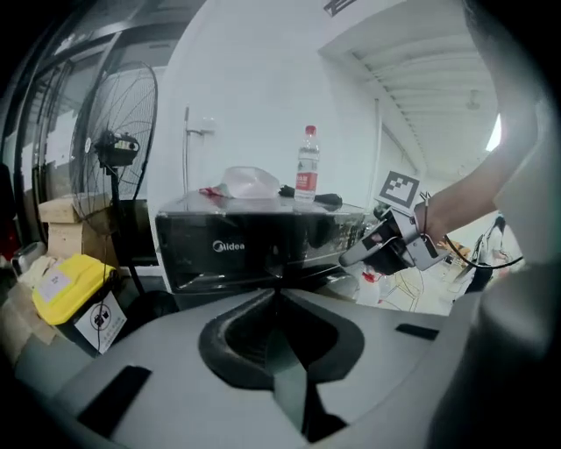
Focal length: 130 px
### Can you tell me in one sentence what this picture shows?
A wide-angle gripper view of a room shows a black Midea appliance with a red-capped bottle on top, a standing fan and a yellow-lidded box to the left, and a person's arm wearing a device on the right.

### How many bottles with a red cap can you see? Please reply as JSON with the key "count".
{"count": 1}

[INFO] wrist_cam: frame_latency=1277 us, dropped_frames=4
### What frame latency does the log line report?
1277 us

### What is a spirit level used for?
It is used to check whether a surface is perfectly horizontal or vertical.

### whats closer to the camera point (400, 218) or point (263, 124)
It looks like point (400, 218) is nearer.

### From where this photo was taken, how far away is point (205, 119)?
It's about 635 millimetres away.

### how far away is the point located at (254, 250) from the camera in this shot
It's 208 millimetres away.

